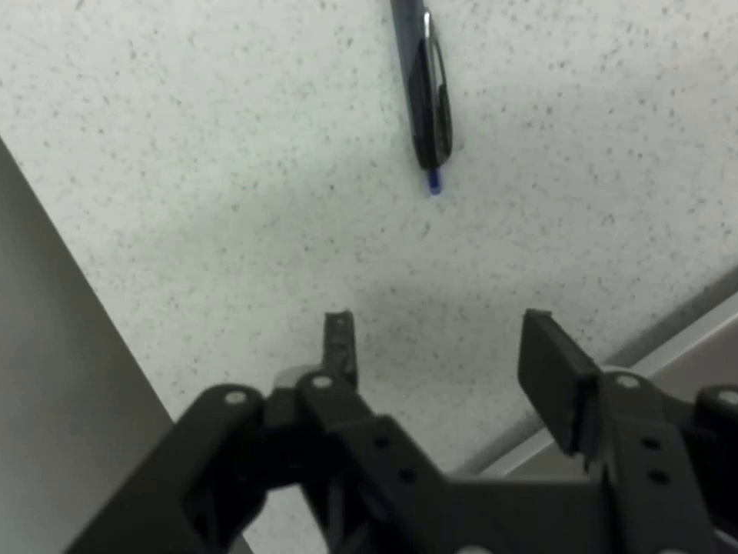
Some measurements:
The surface at (343, 427) is how far from the camera? Roughly is fine. ~0.10 metres
Need depth of the surface at (635, 251) from the camera. Roughly is fine. ~0.22 metres
Range to the surface at (495, 338)? Roughly is fine. ~0.23 metres
please estimate depth for the surface at (312, 271)
Roughly is fine. ~0.22 metres
How much farther from the viewer is the surface at (314, 305) than the surface at (401, 529)? Roughly is fine. ~0.15 metres
Not the pixel distance, the real one: how far is the surface at (343, 427) from the surface at (523, 366)? Roughly is fine. ~0.09 metres
Work out how far the surface at (523, 366) is from the camera's viewpoint. Roughly is fine. ~0.17 metres
